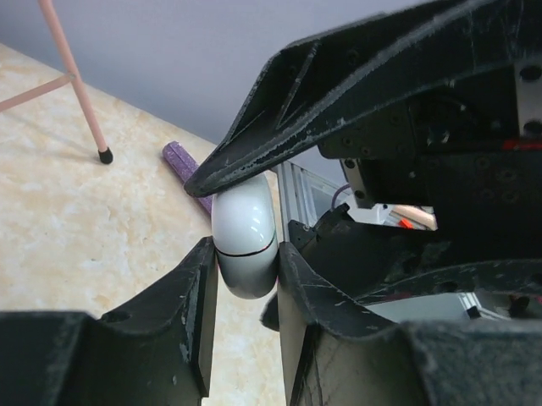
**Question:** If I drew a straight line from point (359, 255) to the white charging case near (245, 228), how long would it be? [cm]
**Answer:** 7.9 cm.

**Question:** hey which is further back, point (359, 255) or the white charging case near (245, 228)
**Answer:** Point (359, 255).

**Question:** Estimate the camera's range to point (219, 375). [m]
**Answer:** 0.441 m.

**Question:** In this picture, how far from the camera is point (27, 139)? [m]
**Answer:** 0.508 m.

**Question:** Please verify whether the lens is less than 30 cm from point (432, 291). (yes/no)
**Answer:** Yes.

